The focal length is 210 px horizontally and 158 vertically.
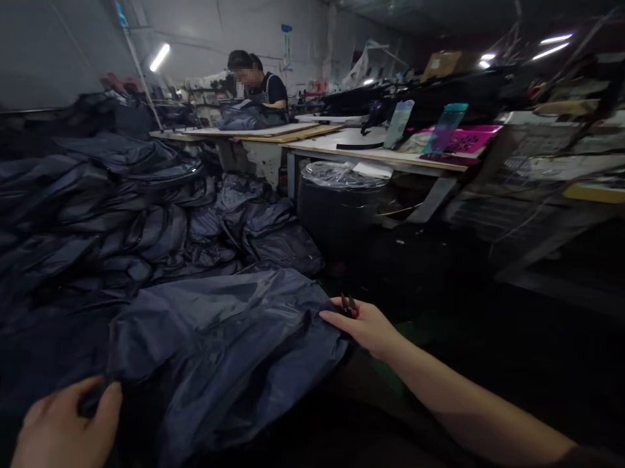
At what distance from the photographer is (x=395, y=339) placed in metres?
0.287

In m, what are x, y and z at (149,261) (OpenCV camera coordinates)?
(-0.818, 0.182, 0.915)

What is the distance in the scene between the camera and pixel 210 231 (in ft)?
3.448

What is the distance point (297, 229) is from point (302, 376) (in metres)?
0.947

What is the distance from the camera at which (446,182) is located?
838 mm

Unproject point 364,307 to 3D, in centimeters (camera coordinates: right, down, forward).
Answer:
(7.3, 14.3, 31.5)

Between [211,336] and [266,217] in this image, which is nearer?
[211,336]

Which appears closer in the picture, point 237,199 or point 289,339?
point 289,339

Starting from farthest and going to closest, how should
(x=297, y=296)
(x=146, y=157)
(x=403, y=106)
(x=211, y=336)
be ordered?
(x=146, y=157), (x=403, y=106), (x=297, y=296), (x=211, y=336)

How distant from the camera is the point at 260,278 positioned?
40.6 centimetres

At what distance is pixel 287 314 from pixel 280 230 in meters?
0.845

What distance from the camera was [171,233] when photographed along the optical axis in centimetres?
96.8

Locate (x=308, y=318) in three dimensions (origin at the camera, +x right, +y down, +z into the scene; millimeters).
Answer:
(-8, 175, 319)

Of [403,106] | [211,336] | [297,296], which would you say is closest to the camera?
[211,336]

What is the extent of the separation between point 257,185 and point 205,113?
893 mm

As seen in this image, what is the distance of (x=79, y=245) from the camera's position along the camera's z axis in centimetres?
81.6

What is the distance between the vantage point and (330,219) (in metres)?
1.021

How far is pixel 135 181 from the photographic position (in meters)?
0.910

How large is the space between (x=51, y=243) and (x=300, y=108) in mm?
6689

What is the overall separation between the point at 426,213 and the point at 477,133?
1.318 feet

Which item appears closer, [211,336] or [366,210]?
[211,336]

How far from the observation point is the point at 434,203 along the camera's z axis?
35.62 inches

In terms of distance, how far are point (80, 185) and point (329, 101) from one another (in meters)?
2.121
